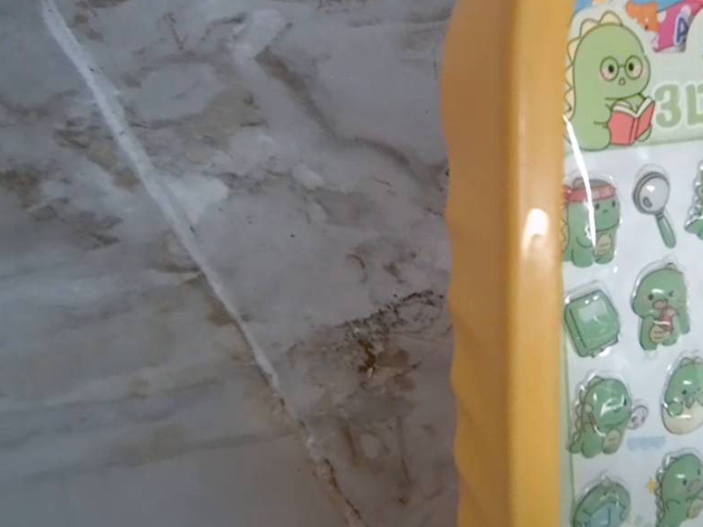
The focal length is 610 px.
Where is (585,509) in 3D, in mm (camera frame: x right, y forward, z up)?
(48, 119, -48)

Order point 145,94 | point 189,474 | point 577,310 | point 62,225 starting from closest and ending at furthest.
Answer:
point 577,310
point 189,474
point 62,225
point 145,94

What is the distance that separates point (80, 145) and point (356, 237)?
0.09 meters

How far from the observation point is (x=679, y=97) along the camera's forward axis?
0.11 m

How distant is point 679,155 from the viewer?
0.11 metres

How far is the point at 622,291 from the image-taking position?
11.3 cm

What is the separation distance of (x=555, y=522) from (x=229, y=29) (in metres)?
0.23

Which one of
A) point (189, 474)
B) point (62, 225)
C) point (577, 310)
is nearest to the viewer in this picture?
point (577, 310)

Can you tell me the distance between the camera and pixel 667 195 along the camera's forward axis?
112mm

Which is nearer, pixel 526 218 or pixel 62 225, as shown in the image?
pixel 526 218

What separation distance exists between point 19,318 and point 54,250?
0.067 ft

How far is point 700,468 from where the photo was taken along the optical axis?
0.407ft

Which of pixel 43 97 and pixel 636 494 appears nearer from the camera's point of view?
pixel 636 494

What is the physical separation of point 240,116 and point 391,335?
94mm

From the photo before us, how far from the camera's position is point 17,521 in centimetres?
18.8

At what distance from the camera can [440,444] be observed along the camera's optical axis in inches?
8.35

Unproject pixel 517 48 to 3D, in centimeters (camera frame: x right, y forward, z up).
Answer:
(1.7, 6.1, 2.1)

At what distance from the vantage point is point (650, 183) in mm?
111

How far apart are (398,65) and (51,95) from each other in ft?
0.40

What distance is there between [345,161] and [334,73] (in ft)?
0.13

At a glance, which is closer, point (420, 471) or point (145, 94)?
point (420, 471)

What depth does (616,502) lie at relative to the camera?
0.12 metres

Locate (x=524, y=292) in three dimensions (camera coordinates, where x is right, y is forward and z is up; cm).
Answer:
(1.9, 6.3, -0.3)
